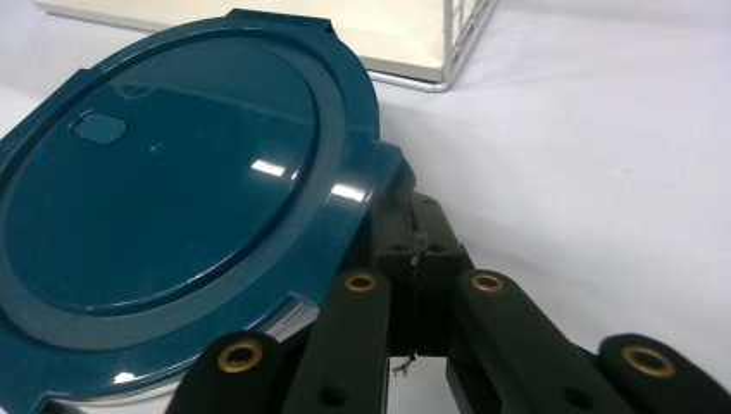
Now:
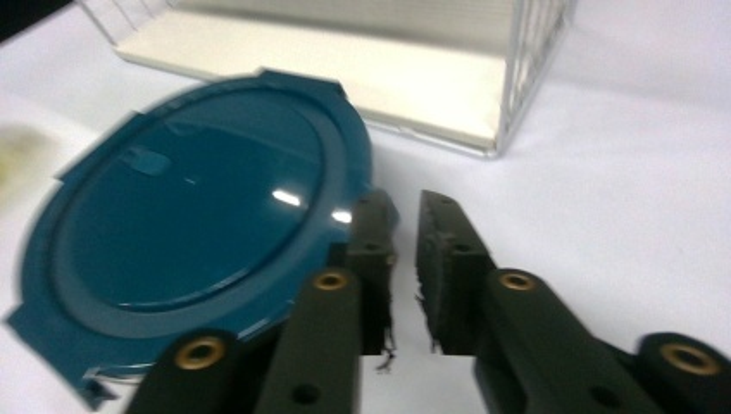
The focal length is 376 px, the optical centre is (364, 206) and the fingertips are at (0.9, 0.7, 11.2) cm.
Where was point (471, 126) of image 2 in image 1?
[417, 57]
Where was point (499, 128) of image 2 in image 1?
[444, 57]
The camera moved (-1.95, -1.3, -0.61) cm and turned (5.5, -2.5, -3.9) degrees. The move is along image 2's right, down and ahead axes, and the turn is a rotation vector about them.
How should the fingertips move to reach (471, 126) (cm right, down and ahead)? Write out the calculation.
In image 1: (417, 57)
Lens distortion: small
With the camera's turn undone = (417, 57) rotated by (-5.5, 2.5, 3.9) degrees = (440, 101)
Parallax in x = 440 − 471 = -31 px
Pixels from centre = 440 − 364 = 76 px
Depth = (focal length × move right − pixels from centre × move ahead) ÷ parallax = (376 × (-1.95) − 76 × (-0.61)) ÷ (-31) = (-733.2 − (-46.36)) ÷ (-31) = -686.84 ÷ (-31) = 22.2 cm
Right of the camera = (x − centre x) × depth ÷ focal length = (471 − 364) × 22.2 ÷ 376 = 6.3 cm
Down from the camera = (y − centre y) × depth ÷ focal length = (126 − 206) × 22.2 ÷ 376 = -4.7 cm
Offset = (right, down, depth) − fingertips = (6.3, -4.7, 22.2) − (0.9, 0.7, 11.2) = (5.4, -5.4, 11.0) cm
Is that point where the fingertips would close? no
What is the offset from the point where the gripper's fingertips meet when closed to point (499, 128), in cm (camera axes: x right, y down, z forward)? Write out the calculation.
In image 1: (444, 57)
Lens distortion: small
With the camera's turn undone = (444, 57) rotated by (-5.5, 2.5, 3.9) degrees = (467, 102)
Parallax in x = 467 − 499 = -32 px
Pixels from centre = 467 − 364 = 103 px
Depth = (focal length × move right − pixels from centre × move ahead) ÷ parallax = (376 × (-1.95) − 103 × (-0.61)) ÷ (-32) = (-733.2 − (-62.83)) ÷ (-32) = -670.37 ÷ (-32) = 20.9 cm
Right of the camera = (x − centre x) × depth ÷ focal length = (499 − 364) × 20.9 ÷ 376 = 7.5 cm
Down from the camera = (y − centre y) × depth ÷ focal length = (128 − 206) × 20.9 ÷ 376 = -4.3 cm
Offset = (right, down, depth) − fingertips = (7.5, -4.3, 20.9) − (0.9, 0.7, 11.2) = (6.6, -5.0, 9.7) cm
Is that point where the fingertips would close? no
